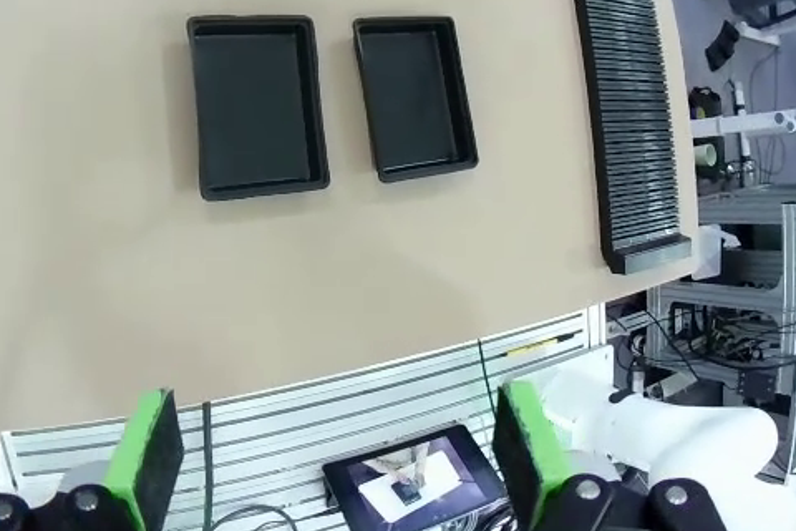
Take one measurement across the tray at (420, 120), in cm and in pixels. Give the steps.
Physical size ≈ 18.8 cm
Edges: (401, 18), (428, 175)
Size in the image = √((428 − 401)² + (175 − 18)²) = 159 px
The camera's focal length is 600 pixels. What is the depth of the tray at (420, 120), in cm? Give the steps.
Depth = focal length × physical size ÷ size in the image = 600 × 18.8 ÷ 159 = 70.9 cm
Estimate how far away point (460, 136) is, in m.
0.718
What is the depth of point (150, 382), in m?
0.595
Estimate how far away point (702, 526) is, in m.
0.091
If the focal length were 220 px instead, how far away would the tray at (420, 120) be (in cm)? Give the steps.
Depth = focal length × physical size ÷ size in the image = 220 × 18.8 ÷ 159 = 26.0 cm
